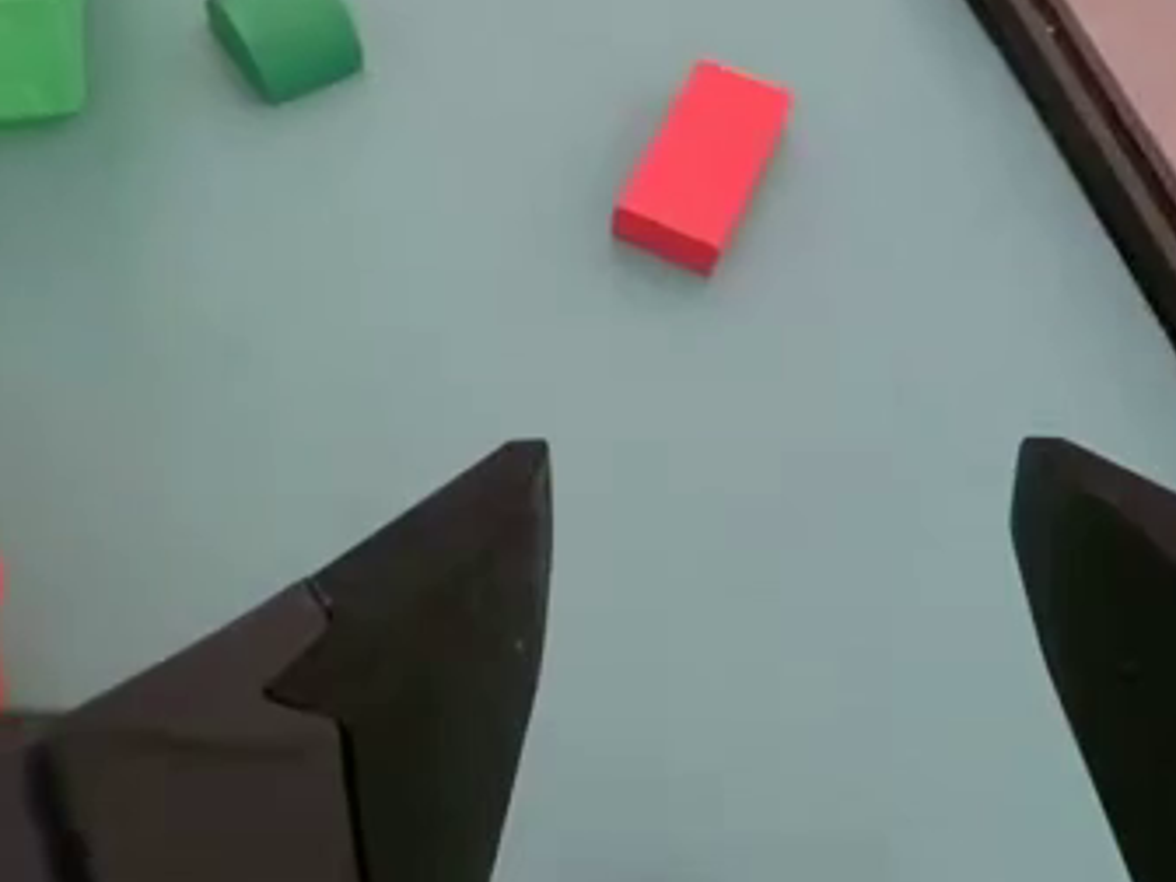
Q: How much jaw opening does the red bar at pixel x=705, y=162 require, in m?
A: 0.029 m
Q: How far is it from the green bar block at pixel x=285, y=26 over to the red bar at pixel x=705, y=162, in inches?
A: 4.7 in
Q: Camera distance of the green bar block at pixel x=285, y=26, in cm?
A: 30.1 cm
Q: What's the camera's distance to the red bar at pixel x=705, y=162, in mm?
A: 301 mm
